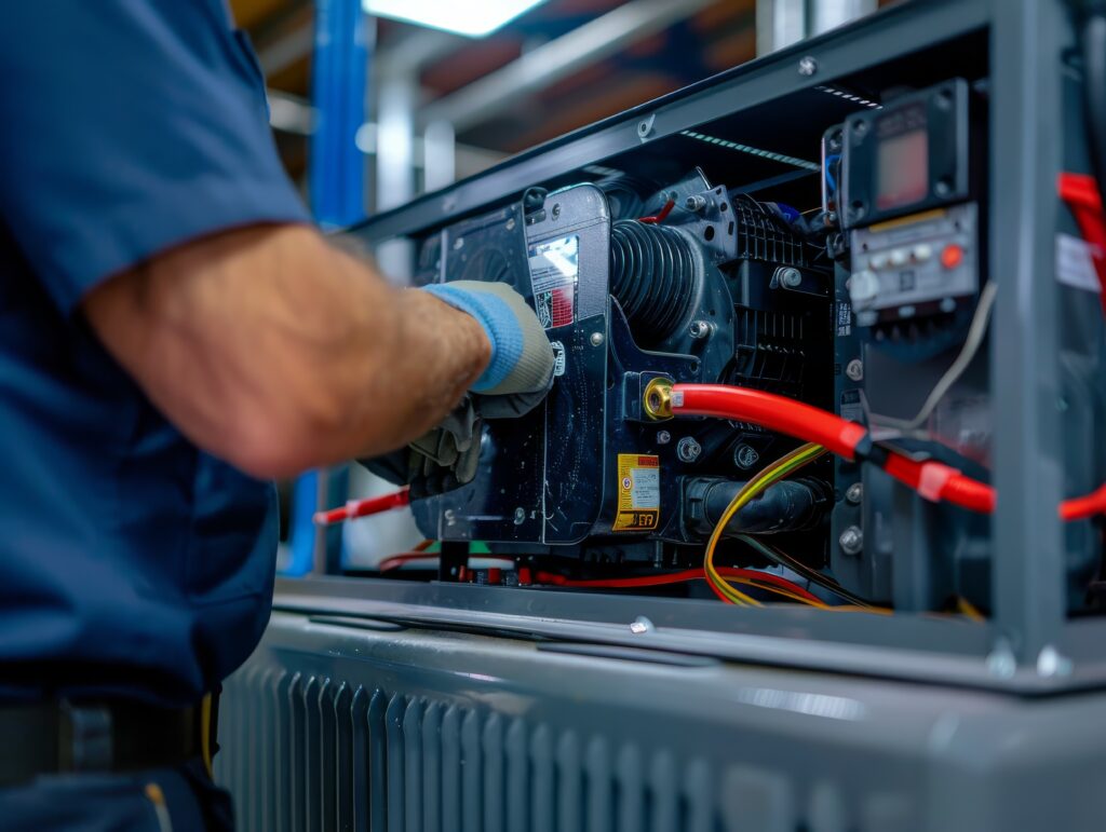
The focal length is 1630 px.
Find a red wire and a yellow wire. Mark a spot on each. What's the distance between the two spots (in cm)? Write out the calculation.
Red wire: at (676, 581), depth ≈ 141.6 cm
Yellow wire: at (740, 504), depth ≈ 130.0 cm
Gap in the image plane ≈ 8.4 cm
Depth gap = 141.6 - 130.0 = 11.6 cm
Total distance = √(gap in the image plane² + depth gap²) = √(8.4² + 11.6²) = 14.3 cm
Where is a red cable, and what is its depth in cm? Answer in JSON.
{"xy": [830, 437], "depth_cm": 117.0}
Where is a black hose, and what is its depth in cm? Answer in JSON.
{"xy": [757, 509], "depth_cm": 135.7}
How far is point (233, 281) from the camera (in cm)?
98.2
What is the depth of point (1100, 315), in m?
1.13
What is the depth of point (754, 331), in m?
1.39
